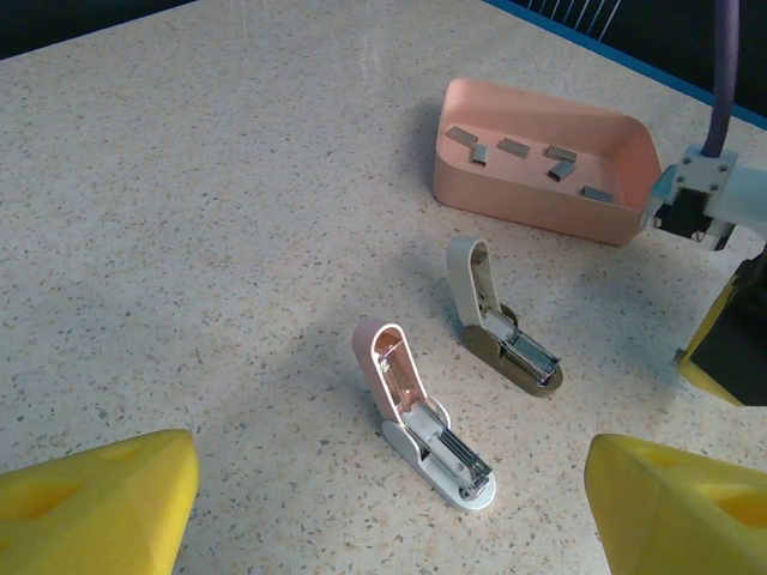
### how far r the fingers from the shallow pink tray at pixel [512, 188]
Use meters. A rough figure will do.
0.28

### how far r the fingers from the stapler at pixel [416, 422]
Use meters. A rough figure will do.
0.15

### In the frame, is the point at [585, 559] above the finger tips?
no

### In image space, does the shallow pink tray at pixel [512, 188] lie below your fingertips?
no

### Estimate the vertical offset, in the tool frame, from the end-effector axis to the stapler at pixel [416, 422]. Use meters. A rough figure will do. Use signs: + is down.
0.10

